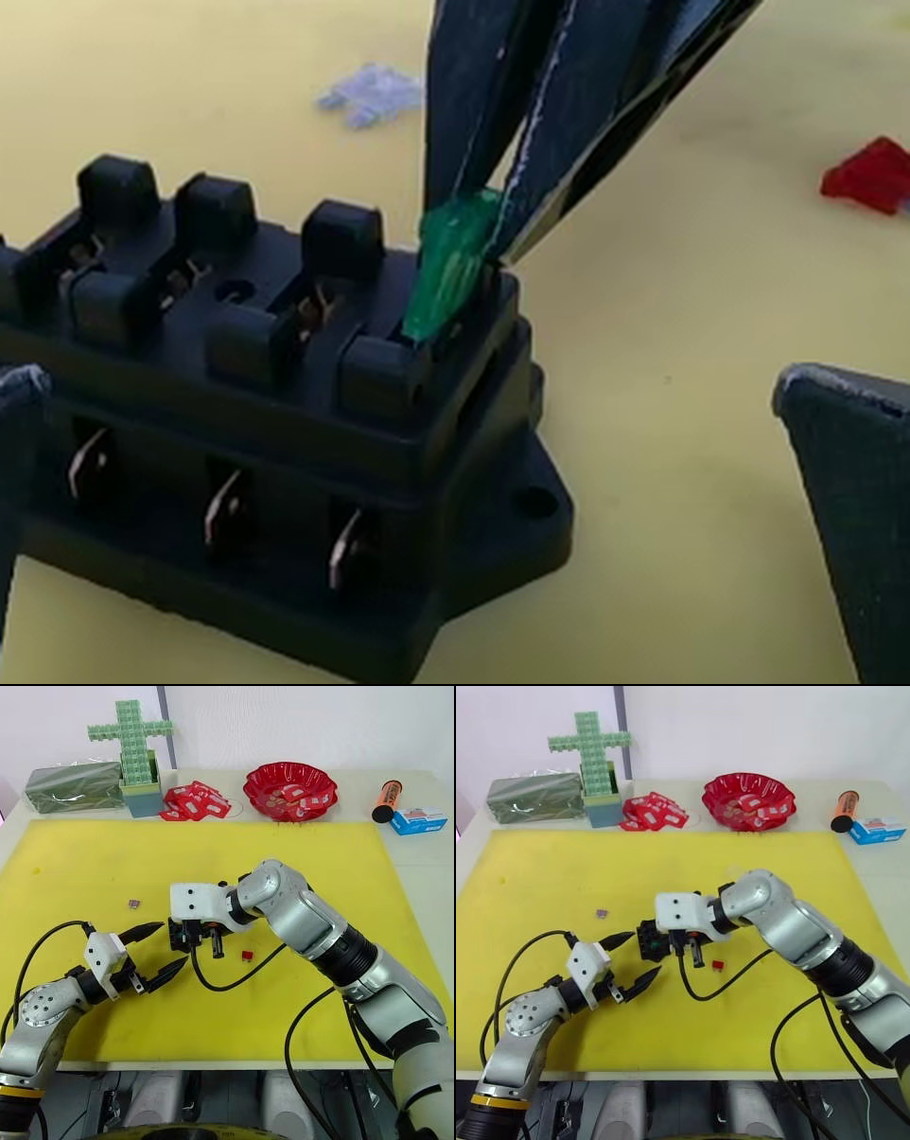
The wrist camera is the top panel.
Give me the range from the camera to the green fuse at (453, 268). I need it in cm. 11.8
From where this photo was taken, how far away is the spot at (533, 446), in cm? 13.8
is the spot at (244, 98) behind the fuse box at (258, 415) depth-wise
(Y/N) Y
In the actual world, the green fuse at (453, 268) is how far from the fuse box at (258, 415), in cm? 2.7
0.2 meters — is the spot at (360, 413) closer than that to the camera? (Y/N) Y
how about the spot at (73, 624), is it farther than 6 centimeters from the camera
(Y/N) Y
